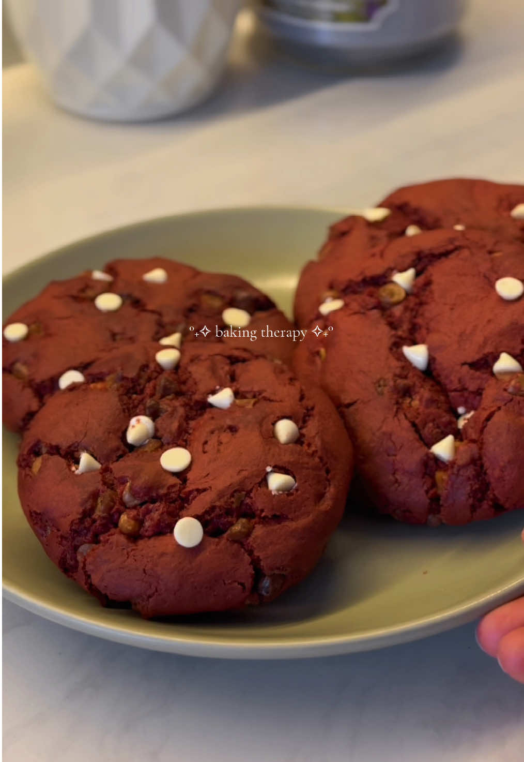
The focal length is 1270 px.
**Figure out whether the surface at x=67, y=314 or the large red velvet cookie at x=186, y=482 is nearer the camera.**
the large red velvet cookie at x=186, y=482

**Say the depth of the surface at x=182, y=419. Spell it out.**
three hundred sixty-eight millimetres

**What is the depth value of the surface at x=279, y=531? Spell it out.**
three hundred forty-five millimetres

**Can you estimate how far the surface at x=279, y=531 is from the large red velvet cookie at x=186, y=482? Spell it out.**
thirty millimetres

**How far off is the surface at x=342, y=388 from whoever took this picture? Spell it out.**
three hundred eighty-four millimetres

